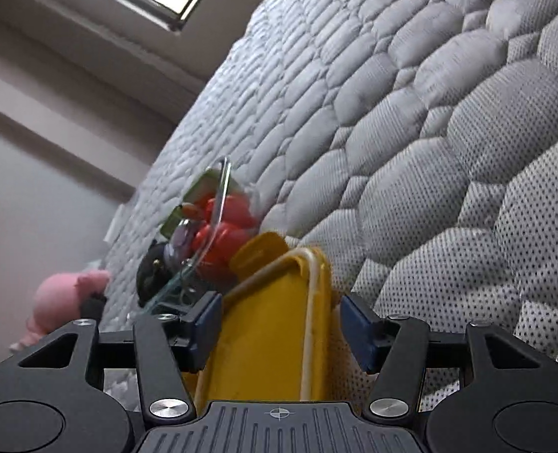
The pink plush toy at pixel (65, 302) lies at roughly 107.2cm from the camera.
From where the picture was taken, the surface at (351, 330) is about 11.0cm away.
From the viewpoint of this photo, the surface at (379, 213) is 20.6cm away.
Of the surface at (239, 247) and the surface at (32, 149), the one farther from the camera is the surface at (32, 149).
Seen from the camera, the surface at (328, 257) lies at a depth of 22.6cm.
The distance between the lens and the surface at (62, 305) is 106.6cm.
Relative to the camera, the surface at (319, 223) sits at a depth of 25.5cm.
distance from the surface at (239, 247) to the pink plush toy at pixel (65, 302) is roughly 103.1cm
